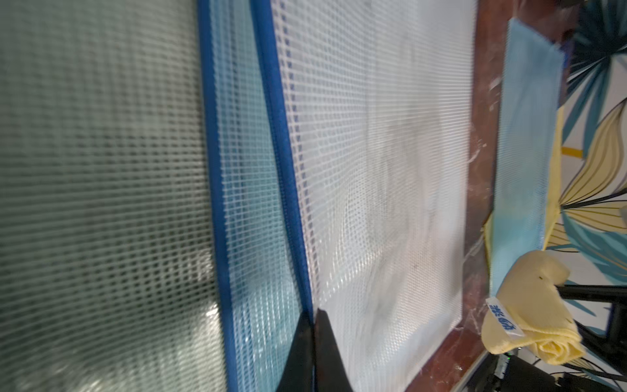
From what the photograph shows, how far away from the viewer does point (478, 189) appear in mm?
259

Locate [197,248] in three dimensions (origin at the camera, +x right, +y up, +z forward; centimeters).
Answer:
(-5.2, -2.2, 9.9)

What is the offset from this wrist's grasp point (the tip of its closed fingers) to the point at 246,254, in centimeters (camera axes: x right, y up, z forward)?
(-3.4, 2.2, 1.6)

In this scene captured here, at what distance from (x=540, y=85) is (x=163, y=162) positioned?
1.668 ft

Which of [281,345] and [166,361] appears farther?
[281,345]

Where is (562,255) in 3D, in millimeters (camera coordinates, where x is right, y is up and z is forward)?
(598, -136, 523)

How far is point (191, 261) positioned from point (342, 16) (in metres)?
0.135

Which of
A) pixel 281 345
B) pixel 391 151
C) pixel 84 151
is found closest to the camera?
pixel 84 151

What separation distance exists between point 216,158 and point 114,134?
0.034m

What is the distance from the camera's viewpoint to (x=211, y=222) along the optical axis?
0.100m

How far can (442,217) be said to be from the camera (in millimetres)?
213

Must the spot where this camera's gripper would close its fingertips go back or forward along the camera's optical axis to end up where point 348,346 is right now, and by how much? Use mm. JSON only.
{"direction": "forward", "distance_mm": 62}

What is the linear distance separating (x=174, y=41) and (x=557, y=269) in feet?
1.173

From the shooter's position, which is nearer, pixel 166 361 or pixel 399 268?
pixel 166 361

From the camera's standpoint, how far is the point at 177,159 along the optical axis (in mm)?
89

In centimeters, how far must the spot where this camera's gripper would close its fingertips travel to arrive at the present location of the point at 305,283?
1.5

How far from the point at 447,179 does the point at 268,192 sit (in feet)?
0.599

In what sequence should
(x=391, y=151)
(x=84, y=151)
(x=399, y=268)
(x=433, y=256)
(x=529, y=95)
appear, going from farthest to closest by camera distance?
(x=529, y=95) > (x=433, y=256) > (x=399, y=268) > (x=391, y=151) > (x=84, y=151)

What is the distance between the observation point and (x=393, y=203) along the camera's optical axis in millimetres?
165

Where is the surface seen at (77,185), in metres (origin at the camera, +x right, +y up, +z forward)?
(-0.080, 0.003, 0.074)

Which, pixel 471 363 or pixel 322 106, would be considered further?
pixel 471 363

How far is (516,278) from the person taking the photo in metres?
0.229

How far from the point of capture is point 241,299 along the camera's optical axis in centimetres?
11.3

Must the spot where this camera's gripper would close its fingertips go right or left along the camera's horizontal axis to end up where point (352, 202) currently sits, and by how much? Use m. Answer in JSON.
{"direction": "right", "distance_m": 0.025}

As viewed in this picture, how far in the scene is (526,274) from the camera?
0.741 feet

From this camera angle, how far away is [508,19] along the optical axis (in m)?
0.251

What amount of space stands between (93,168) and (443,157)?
0.766 ft
